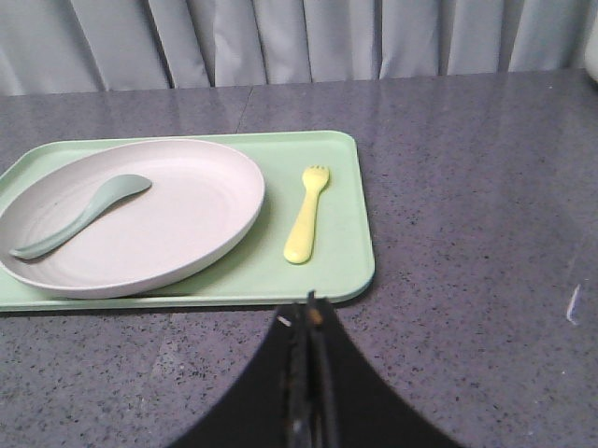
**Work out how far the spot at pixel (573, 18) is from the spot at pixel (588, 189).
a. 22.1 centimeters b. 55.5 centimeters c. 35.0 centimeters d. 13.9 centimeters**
c.

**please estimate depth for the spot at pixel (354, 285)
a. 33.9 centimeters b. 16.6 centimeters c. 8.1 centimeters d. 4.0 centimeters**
a.

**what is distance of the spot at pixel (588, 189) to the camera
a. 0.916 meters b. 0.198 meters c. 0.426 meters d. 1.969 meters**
c.

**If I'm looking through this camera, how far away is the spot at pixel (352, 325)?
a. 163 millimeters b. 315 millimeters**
b.

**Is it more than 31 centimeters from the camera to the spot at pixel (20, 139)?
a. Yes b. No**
a.

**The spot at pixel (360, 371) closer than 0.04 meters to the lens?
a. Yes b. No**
b.

